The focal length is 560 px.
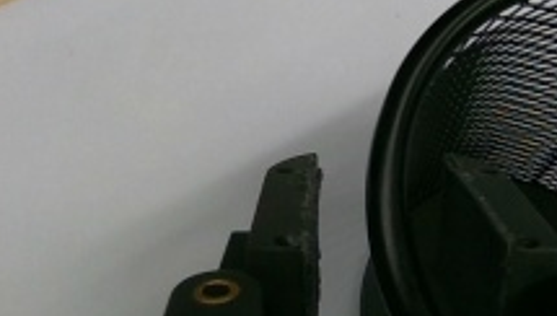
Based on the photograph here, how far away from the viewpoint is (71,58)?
8.57 inches

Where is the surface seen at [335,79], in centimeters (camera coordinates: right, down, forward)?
(2.1, -2.9, 20.4)

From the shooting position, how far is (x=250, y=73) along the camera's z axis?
0.683ft

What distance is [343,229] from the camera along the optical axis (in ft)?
0.593

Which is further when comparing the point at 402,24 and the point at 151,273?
the point at 402,24

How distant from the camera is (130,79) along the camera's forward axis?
8.35 inches

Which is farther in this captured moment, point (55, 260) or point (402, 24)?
point (402, 24)

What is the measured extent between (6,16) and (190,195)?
0.108m

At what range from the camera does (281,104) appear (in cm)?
20.2

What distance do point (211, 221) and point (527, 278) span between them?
127 mm

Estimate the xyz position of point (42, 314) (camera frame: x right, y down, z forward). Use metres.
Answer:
(-0.072, 0.048, 0.179)

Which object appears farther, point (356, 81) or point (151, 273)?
point (356, 81)

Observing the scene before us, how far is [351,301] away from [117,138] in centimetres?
9.8

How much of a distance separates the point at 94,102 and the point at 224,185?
0.059 m

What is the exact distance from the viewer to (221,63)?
8.31 inches

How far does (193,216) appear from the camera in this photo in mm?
188

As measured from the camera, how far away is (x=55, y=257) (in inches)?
7.34

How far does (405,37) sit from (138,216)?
115mm

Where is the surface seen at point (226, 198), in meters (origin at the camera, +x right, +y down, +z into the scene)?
(-0.017, 0.013, 0.189)

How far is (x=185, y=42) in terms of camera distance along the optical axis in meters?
0.216

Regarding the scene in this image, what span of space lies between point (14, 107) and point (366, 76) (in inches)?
5.01
